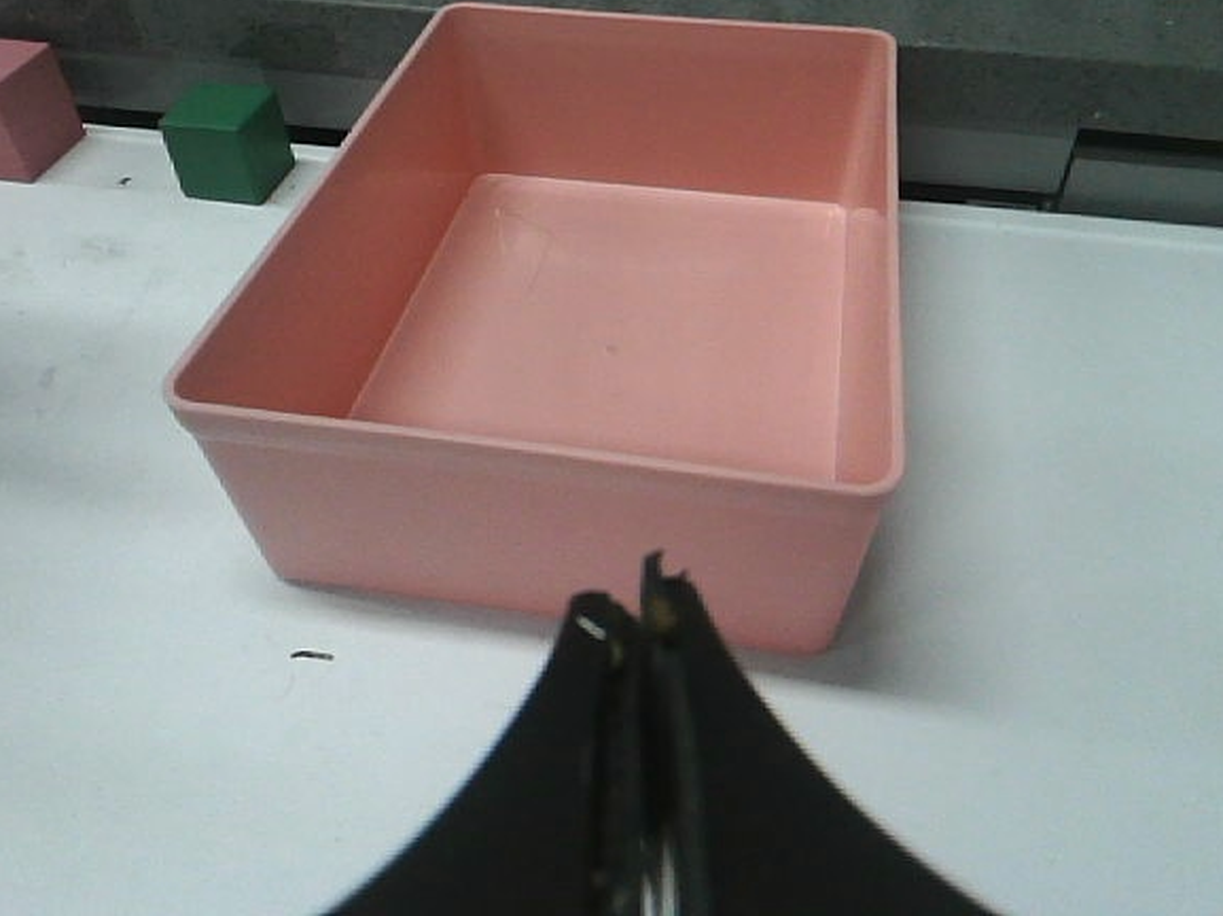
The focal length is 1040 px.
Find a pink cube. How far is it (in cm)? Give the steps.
Pixel: (13, 119)
Edge pixels: (14, 41), (14, 179)
Span in the image = 179 - 41 = 138 px
True span: about 8.0 cm
Depth = focal length * true span / span in the image = 1040 * 8.0 / 138 = 60.3 cm
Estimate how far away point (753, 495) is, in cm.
31.9
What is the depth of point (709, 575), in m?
0.356
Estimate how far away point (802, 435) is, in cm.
46.5
